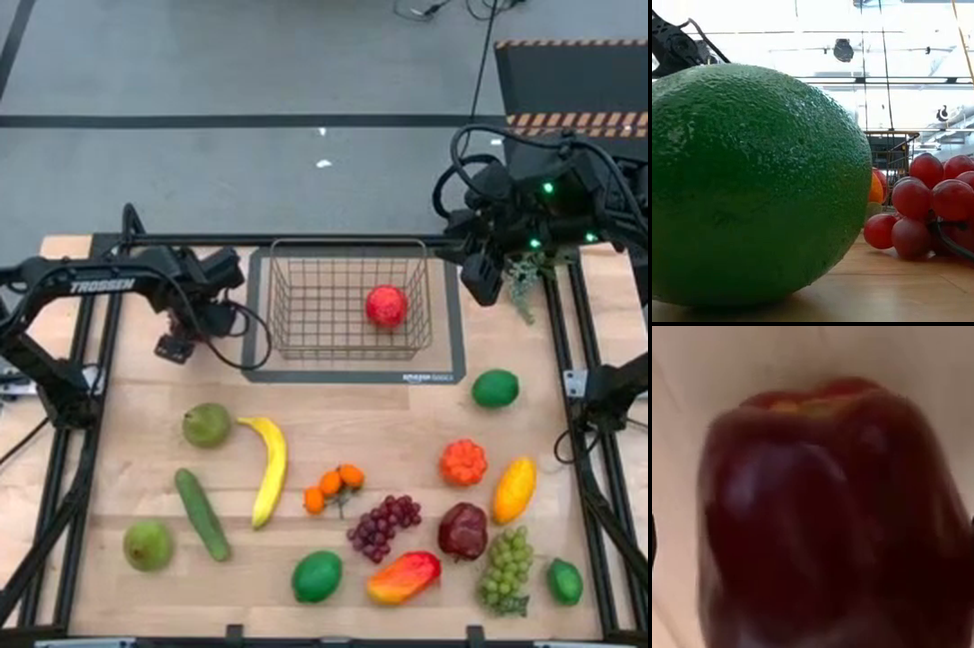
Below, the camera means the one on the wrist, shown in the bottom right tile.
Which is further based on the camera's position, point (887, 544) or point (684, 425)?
point (684, 425)

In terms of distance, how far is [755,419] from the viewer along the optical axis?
91mm

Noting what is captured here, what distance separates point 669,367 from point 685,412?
1.4 centimetres

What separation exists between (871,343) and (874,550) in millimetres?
54

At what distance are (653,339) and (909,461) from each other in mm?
74

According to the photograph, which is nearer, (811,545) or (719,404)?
(811,545)

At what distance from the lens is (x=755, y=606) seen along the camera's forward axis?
0.091 m

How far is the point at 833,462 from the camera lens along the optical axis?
0.085 m

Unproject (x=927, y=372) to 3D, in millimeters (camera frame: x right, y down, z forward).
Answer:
(29, -30, 114)

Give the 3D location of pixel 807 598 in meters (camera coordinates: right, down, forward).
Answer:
(-0.001, 0.022, 0.089)

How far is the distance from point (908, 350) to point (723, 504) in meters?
0.061

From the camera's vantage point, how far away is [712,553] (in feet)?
0.312

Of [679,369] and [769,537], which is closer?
[769,537]

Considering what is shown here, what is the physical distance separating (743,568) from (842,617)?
0.073 feet

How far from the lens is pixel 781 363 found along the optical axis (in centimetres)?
11.5

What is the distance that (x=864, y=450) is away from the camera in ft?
0.288

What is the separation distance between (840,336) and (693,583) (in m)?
0.099

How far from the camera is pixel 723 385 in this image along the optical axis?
119 mm

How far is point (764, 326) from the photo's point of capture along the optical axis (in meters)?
0.111

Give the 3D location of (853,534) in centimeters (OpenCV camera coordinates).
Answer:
(0.8, 0.9, 8.8)

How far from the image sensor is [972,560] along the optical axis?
10.6cm
